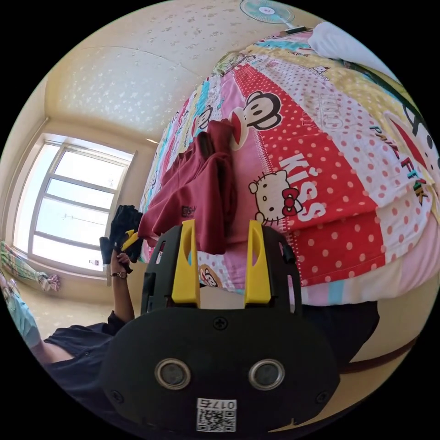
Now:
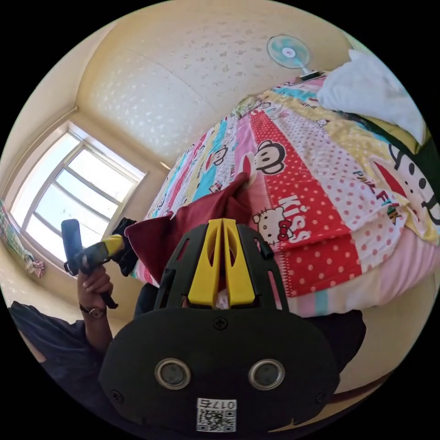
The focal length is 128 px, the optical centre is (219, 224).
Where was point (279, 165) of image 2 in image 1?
[274, 117]
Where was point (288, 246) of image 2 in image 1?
[297, 225]
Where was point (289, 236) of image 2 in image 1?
[298, 210]
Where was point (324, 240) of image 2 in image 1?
[343, 218]
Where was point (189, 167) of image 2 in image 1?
[175, 136]
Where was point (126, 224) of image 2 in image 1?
[123, 212]
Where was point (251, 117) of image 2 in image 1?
[235, 71]
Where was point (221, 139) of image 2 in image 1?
[205, 100]
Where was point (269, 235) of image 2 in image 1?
[271, 209]
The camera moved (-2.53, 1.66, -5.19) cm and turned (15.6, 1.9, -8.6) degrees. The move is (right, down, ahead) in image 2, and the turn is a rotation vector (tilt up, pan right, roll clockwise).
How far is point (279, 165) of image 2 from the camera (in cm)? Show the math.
In image 1: (274, 117)
Lens distortion: too large to triangulate
Estimated depth ≈ 31.9 cm
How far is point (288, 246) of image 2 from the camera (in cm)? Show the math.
In image 1: (297, 225)
Lens distortion: too large to triangulate
Estimated depth ≈ 18.4 cm
